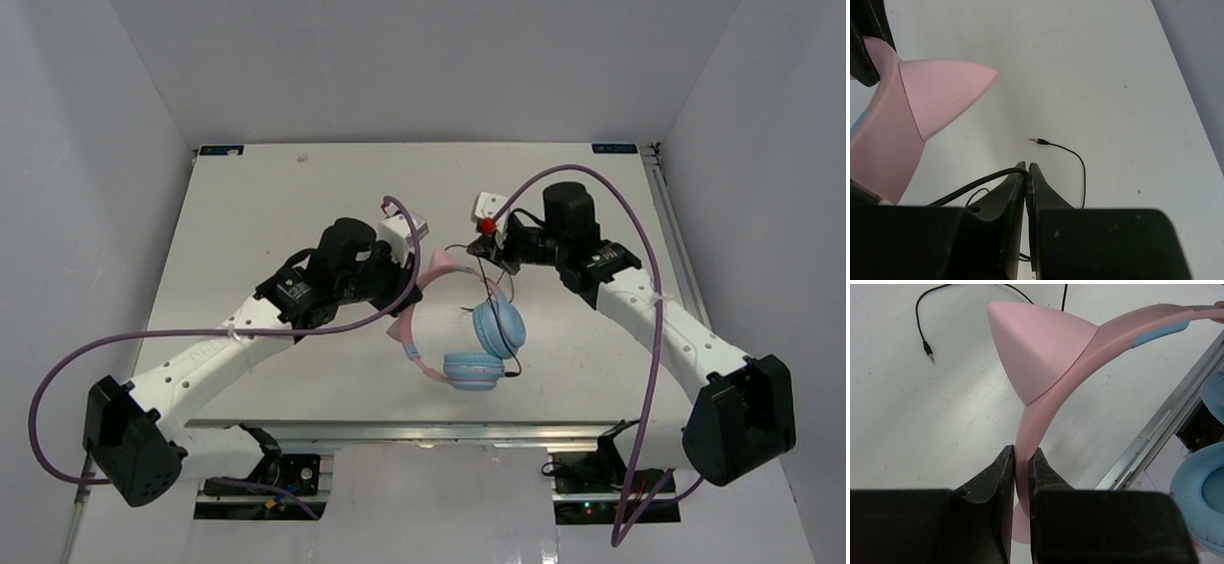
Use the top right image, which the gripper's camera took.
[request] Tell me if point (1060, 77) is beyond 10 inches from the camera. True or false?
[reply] True
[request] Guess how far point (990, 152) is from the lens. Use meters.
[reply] Estimated at 0.352 meters.
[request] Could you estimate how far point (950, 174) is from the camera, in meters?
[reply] Estimated at 0.327 meters.
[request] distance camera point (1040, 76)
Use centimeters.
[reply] Point (1040, 76) sits about 41.2 centimeters away.
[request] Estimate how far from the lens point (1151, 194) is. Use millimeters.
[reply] Somewhere near 412 millimeters.
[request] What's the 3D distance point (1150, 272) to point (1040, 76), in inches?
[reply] Somewhere around 16.0 inches.
